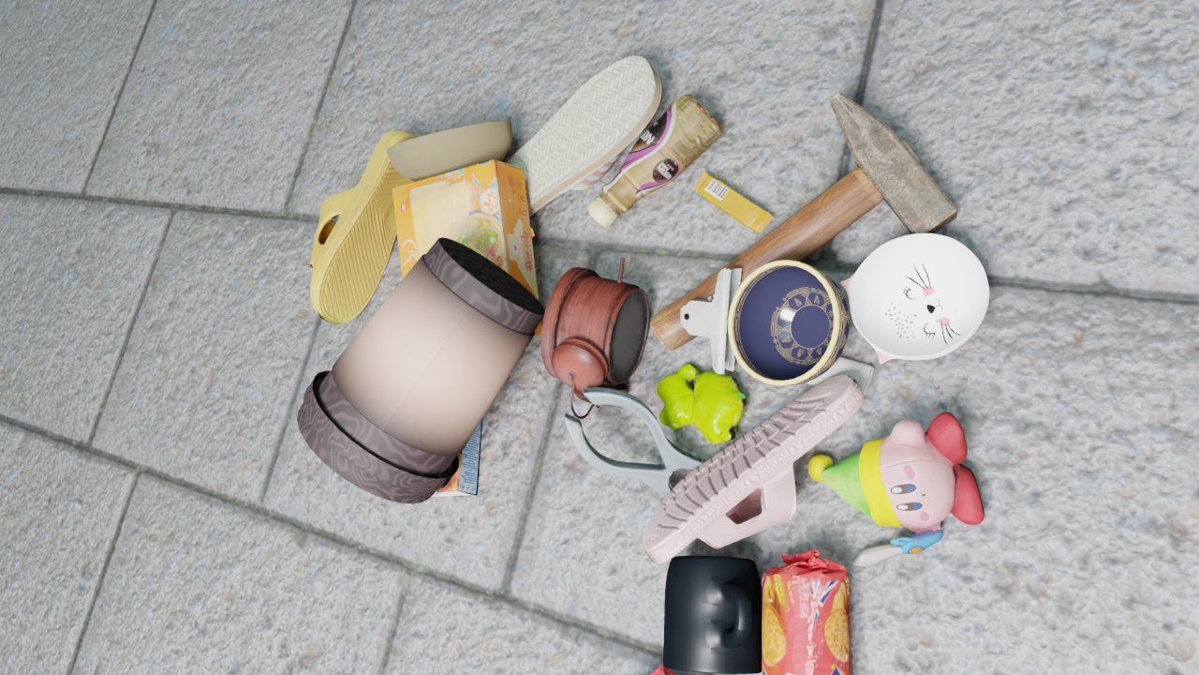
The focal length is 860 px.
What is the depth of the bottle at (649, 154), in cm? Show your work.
Edge pixels: (592, 219), (706, 109)
Real span ~ 17.2 cm
Apparent span = sqrt((706 - 592)**2 + (219 - 109)**2) = 158 px
Distance = focal length * real span / apparent span = 860 * 17.2 / 158 = 93.6 cm
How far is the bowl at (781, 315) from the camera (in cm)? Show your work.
Edge pixels: (786, 260), (786, 385)
Real span ~ 11.4 cm
Apparent span = 385 - 260 = 125 px
Distance = focal length * real span / apparent span = 860 * 11.4 / 125 = 78.4 cm
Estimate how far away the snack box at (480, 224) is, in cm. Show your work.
Edge pixels: (396, 230), (534, 230)
Real span ~ 15.7 cm
Apparent span = 534 - 396 = 138 px
Distance = focal length * real span / apparent span = 860 * 15.7 / 138 = 97.8 cm
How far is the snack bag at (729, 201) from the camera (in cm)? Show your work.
Edge pixels: (698, 180), (767, 226)
Real span ~ 8.7 cm
Apparent span = sqrt((767 - 698)**2 + (226 - 180)**2) = 83 px
Distance = focal length * real span / apparent span = 860 * 8.7 / 83 = 90.1 cm
